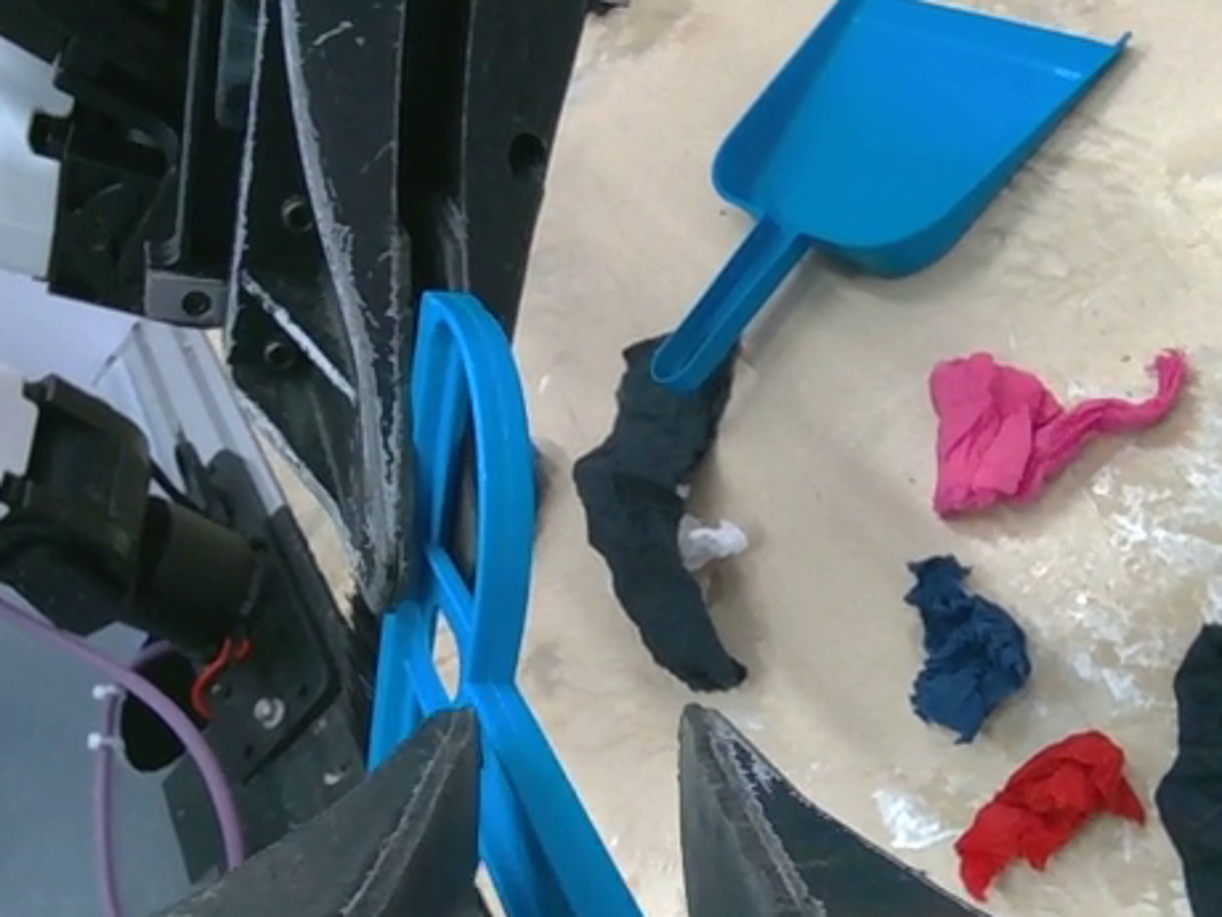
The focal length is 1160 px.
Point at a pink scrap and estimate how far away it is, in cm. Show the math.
Pixel: (1013, 437)
Opposite edges: (940, 435), (1147, 425)
Apparent span = sqrt((1147 - 940)^2 + (435 - 425)^2) = 207 px
Actual span ≈ 5.8 cm
Depth = focal length * actual span / apparent span = 1160 * 5.8 / 207 = 32.5 cm
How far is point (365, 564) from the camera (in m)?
0.195
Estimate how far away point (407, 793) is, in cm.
10.9
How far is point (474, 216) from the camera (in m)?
0.203
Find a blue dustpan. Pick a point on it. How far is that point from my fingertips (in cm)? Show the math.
Where the fingertips would meet: pixel (569, 789), depth ≈ 14.8 cm
Blue dustpan: pixel (917, 97), depth ≈ 43.3 cm
Forward = object depth - fingertip depth = 43.3 - 14.8 = 28.5 cm
Right of the fingertips ≈ 12.8 cm
Down from the fingertips ≈ -21.0 cm
Straight-line distance = sqrt(forward^2 + right^2 + down^2) = sqrt(28.5^2 + 12.8^2 + (-21.0)^2) = 37.6 cm
